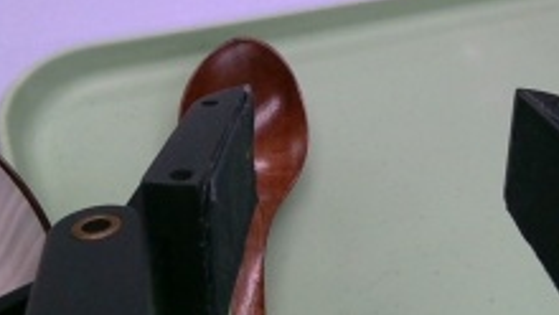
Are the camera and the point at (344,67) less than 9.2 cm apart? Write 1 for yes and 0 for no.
0
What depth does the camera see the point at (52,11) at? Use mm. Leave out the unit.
230
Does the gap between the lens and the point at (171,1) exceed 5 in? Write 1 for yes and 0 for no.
1
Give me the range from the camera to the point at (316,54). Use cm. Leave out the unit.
22.9
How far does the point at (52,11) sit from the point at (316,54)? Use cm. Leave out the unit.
10.9
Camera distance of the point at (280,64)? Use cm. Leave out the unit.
19.4
